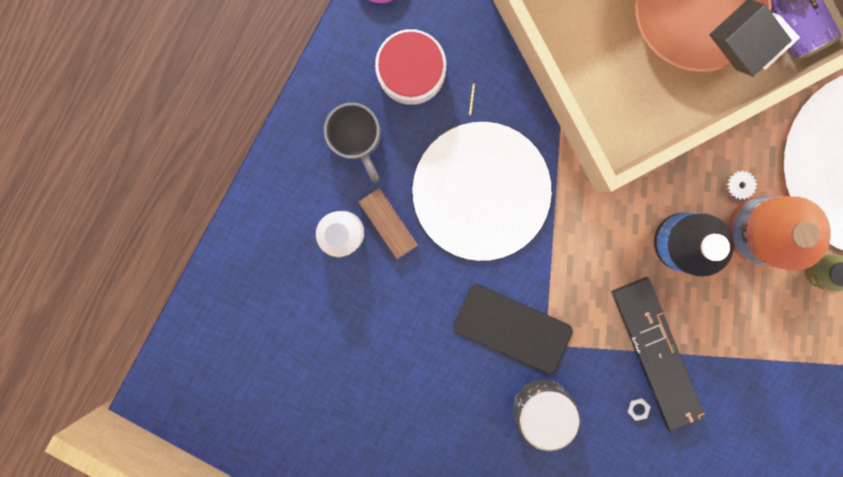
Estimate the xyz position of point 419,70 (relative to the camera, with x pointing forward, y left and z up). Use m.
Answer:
(2.471, 0.003, 0.207)

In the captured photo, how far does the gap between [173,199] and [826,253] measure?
4.171 ft

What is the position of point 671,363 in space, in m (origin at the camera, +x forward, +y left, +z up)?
(2.576, -0.320, -0.160)

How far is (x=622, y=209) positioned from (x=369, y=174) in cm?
33.8

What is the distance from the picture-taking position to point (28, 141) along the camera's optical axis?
11.228 feet

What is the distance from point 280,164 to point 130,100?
0.878m

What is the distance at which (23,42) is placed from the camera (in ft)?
11.217

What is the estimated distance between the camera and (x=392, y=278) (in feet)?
8.577

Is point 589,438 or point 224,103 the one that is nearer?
point 589,438

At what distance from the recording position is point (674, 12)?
101.67 inches

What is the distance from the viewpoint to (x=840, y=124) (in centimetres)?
260.4

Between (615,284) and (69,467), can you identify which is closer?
(615,284)

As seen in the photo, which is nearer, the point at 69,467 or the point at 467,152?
the point at 467,152

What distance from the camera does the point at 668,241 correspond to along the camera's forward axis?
96.57 inches

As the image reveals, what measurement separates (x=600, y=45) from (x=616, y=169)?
0.533 feet

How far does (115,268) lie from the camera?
3426 millimetres

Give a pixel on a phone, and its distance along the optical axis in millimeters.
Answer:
(513, 329), 2606 millimeters

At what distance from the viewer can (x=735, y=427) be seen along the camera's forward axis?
8.586 feet
